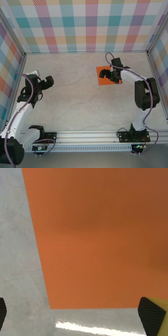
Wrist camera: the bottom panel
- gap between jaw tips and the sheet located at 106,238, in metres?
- about 0.070 meters
